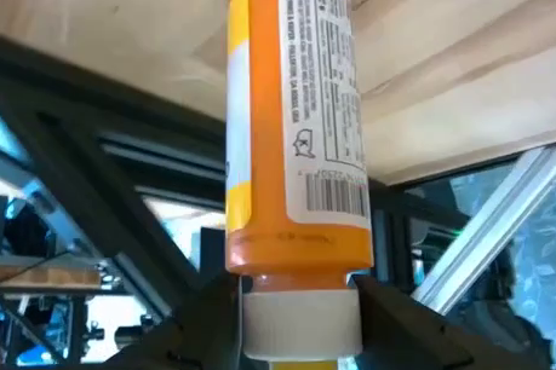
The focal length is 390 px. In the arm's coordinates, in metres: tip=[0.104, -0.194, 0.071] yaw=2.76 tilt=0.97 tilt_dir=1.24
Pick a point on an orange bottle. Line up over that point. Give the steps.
Orange bottle: pixel (296, 129)
Spot straight below the gripper: (272, 40)
Offset right in the picture ≈ 0.001 m
Offset up in the picture ≈ 0.028 m, after correcting for the viewing angle (in raw pixels, the point is below the landing spot)
Picture right, in the arm's axes = (cos(yaw), sin(yaw)) = (cos(2.76), sin(2.76)) = (-0.928, 0.372)
Picture up, in the arm's axes = (-sin(yaw), cos(yaw)) = (-0.372, -0.928)
Move = offset right × picture right + offset up × picture up = 0.001 × (-0.928, 0.372) + 0.028 × (-0.372, -0.928) = (-0.011, -0.026) m
Goal = tip + move = (0.104, -0.194) + (-0.011, -0.026) = (0.093, -0.220) m
Distance to move = √((-0.011)² + (-0.026)²) = 0.028 m
Lined up before the move (within 0.02 m)? 0.028 ≥ 0.02, so no
